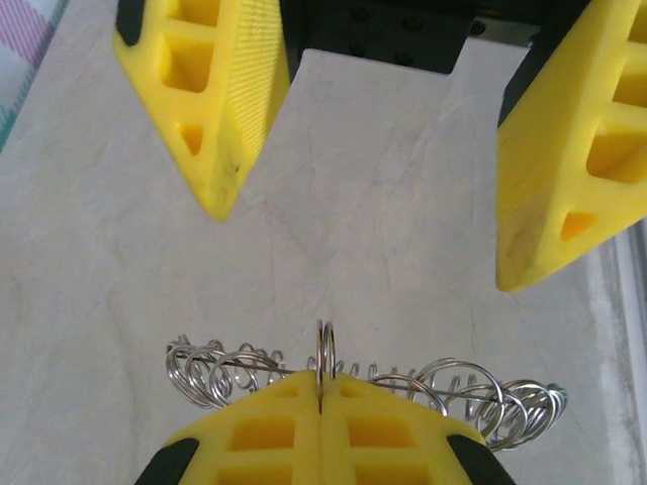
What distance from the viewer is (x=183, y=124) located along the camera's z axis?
0.078m

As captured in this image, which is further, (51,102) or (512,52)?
(51,102)

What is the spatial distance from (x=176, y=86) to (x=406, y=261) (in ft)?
0.856

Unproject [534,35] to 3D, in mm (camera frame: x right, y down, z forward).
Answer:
(63, -60, 114)

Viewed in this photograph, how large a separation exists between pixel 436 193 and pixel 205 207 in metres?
0.280

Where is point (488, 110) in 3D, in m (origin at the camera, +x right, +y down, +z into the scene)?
(0.149, -0.116, 0.344)

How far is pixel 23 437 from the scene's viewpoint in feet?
1.210

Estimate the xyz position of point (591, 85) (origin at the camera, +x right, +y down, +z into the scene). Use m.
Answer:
(0.048, -0.028, 0.069)

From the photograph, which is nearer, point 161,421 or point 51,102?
point 161,421

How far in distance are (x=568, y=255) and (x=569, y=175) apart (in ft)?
0.048

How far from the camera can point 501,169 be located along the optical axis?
10.7 cm

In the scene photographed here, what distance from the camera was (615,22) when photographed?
0.067m

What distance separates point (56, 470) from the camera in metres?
0.347

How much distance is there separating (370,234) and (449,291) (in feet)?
0.259

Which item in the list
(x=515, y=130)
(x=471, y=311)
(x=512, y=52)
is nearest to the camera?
(x=515, y=130)

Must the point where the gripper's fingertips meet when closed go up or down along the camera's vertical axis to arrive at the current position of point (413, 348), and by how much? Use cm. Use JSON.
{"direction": "down", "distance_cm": 4.2}

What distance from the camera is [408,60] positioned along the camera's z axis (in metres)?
0.127

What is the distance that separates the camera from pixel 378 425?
0.234 ft

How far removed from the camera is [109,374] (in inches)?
14.37

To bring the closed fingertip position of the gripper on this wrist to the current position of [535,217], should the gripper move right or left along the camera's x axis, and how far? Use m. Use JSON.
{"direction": "right", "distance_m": 0.042}

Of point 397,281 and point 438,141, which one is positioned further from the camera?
point 438,141

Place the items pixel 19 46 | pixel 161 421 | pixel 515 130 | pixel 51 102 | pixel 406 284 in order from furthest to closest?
pixel 19 46
pixel 51 102
pixel 161 421
pixel 406 284
pixel 515 130

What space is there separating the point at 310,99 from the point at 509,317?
0.913 feet

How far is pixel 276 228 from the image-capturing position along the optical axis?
0.366 metres

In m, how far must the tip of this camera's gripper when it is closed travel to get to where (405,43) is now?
0.104

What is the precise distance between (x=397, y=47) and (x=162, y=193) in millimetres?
358

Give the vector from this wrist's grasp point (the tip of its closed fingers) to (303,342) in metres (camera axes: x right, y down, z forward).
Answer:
(-0.012, 0.044, 0.228)
